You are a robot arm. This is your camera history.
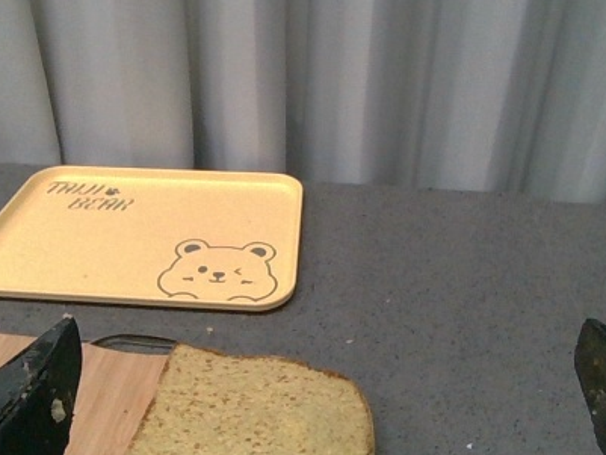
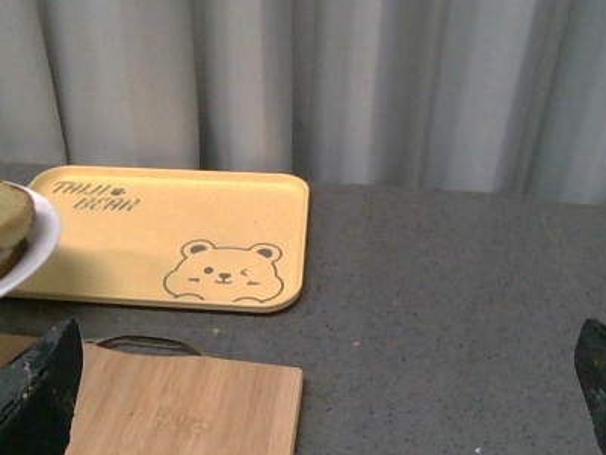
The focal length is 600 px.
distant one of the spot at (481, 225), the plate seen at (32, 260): The spot at (481, 225).
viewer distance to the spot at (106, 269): 21.7 inches.
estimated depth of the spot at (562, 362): 18.8 inches.
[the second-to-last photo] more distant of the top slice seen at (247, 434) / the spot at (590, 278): The spot at (590, 278).
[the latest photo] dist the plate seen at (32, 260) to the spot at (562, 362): 15.7 inches.
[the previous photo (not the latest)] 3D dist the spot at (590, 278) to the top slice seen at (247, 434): 14.4 inches.
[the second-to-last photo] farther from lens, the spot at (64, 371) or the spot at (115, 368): The spot at (115, 368).
